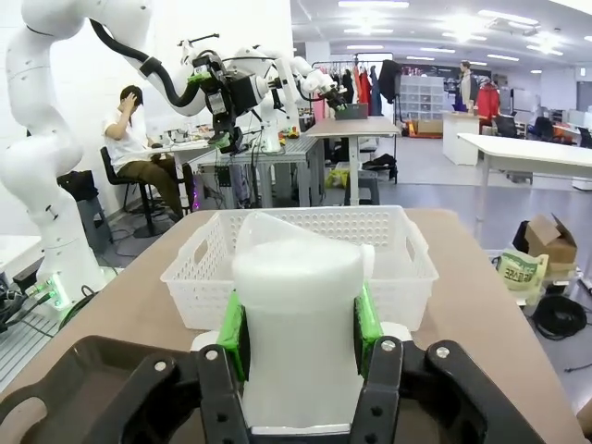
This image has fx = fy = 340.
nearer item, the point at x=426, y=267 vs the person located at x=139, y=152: point at x=426, y=267
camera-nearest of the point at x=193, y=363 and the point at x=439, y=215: point at x=193, y=363
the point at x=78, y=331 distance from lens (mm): 362
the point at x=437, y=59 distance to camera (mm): 5211
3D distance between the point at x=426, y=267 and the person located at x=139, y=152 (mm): 2472
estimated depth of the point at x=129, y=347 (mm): 301
